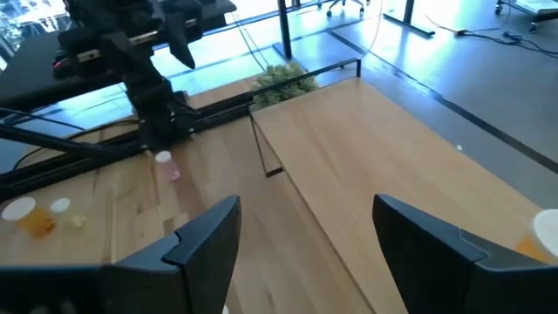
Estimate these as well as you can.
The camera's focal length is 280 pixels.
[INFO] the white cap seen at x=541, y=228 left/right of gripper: right
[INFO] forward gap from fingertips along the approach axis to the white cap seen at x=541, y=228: 6.4 centimeters
